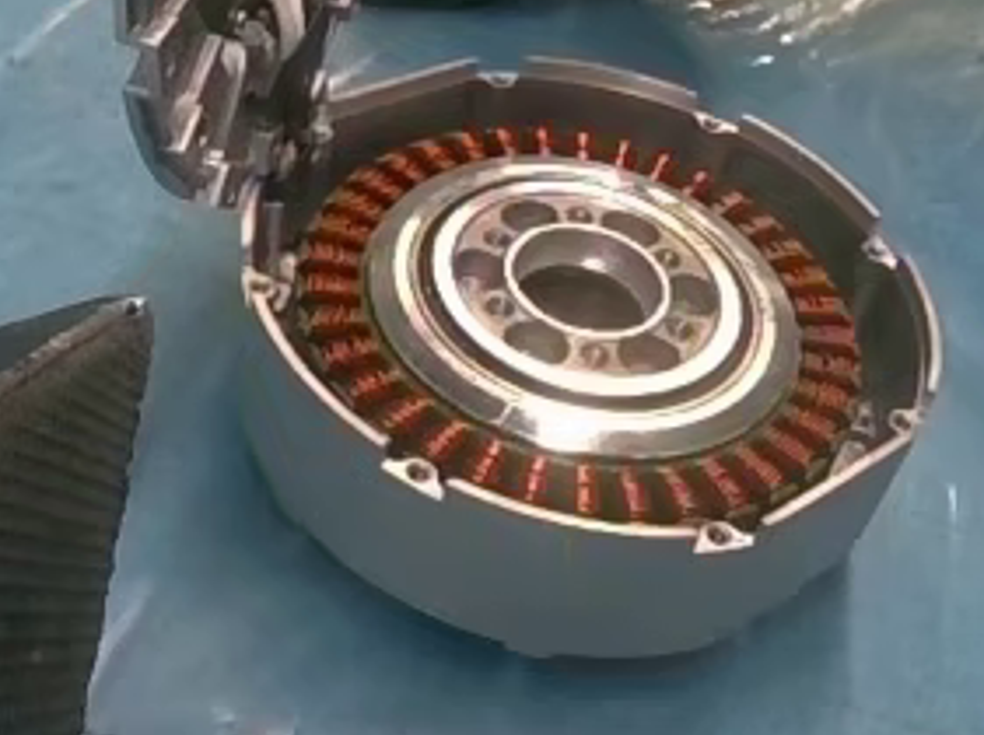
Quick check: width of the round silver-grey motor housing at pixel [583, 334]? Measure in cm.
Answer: about 8.9 cm
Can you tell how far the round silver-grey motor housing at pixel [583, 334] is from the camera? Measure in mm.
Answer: about 178 mm
